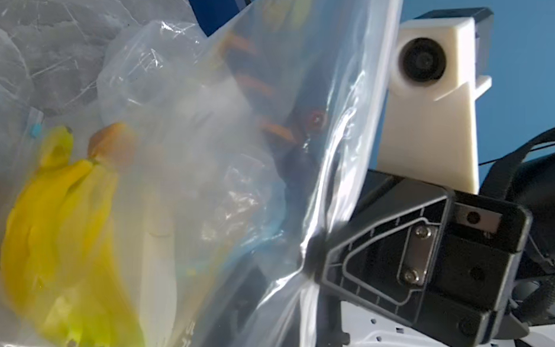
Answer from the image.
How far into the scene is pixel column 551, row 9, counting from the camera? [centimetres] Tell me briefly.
Somewhere near 60.5 centimetres.
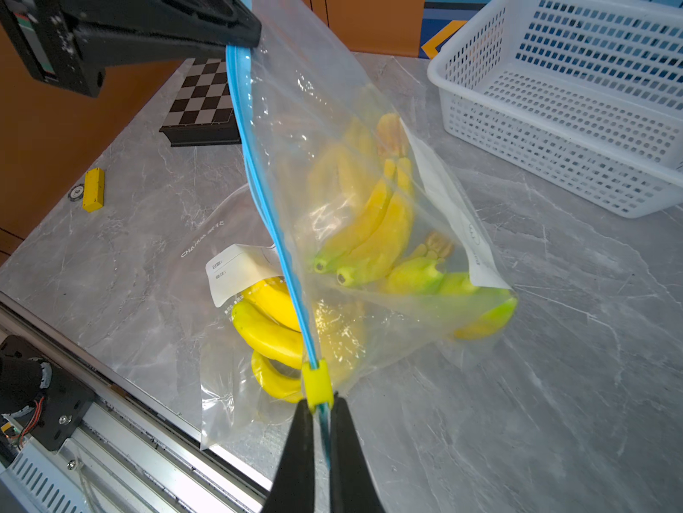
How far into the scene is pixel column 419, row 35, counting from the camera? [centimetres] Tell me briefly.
Somewhere near 58.2 centimetres.
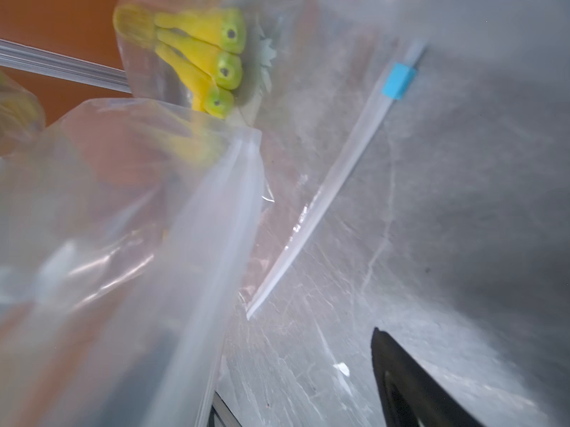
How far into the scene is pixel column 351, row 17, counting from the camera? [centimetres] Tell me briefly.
Somewhere near 14.8 centimetres.
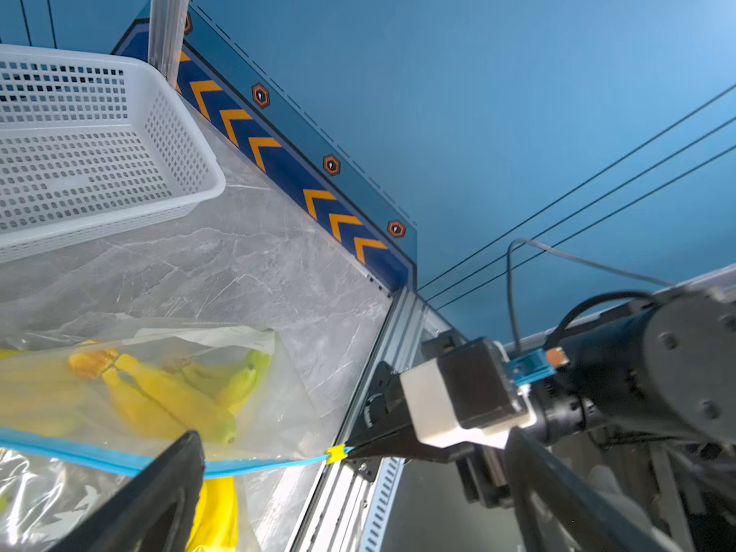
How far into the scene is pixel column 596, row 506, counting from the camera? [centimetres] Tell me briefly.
Somewhere near 6.9 centimetres.
